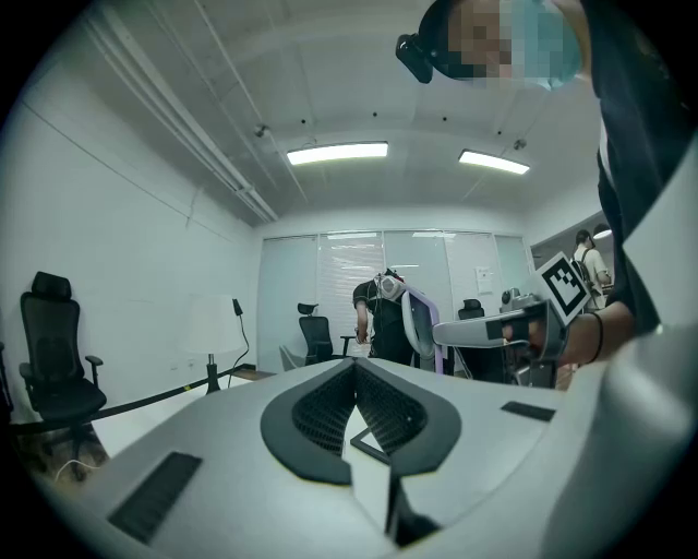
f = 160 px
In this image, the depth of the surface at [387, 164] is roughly 2.65 meters.
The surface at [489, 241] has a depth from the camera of 2.54 meters.
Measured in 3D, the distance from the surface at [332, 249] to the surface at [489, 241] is 2.94 meters.
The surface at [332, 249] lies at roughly 2.76 meters from the camera.
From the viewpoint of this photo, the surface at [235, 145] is 1.90 meters away.
